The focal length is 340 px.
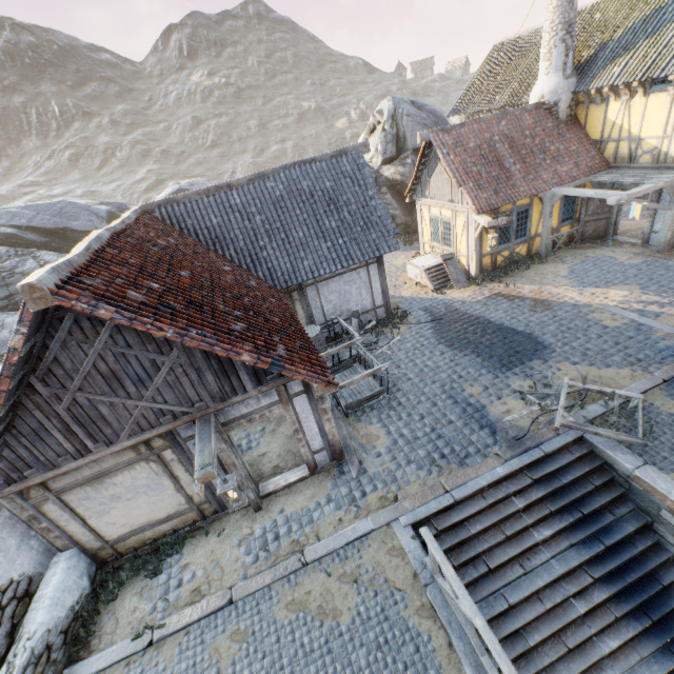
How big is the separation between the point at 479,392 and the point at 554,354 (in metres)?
2.66

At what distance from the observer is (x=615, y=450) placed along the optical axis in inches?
274

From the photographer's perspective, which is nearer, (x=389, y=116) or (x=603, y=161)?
(x=603, y=161)

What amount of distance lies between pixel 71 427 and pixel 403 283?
43.9ft

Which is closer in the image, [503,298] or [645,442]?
[645,442]

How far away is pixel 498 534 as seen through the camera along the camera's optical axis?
260 inches

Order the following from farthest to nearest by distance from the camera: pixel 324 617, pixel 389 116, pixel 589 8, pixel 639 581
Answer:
pixel 389 116
pixel 589 8
pixel 639 581
pixel 324 617

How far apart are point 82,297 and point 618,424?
1023 centimetres

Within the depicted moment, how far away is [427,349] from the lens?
11.2 metres

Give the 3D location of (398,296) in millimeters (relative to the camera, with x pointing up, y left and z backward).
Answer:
(1784, -2711, -14828)

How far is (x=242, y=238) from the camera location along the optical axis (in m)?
10.6

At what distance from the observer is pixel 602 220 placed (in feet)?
47.7

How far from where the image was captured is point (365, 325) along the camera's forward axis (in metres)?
12.7

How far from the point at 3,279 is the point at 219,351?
19487mm

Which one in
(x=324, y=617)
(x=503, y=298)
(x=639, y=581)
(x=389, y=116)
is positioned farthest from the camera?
(x=389, y=116)

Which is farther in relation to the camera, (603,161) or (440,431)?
(603,161)

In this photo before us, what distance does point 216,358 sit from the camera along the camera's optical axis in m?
5.66

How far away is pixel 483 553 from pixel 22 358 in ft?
27.0

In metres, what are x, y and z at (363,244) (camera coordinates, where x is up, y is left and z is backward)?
(3.02, -0.88, -11.06)

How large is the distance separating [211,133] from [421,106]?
56944 millimetres

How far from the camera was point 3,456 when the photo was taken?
5.18 metres

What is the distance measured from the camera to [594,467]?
23.5ft

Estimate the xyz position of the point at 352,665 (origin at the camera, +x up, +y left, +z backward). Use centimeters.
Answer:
(-494, -23, -507)
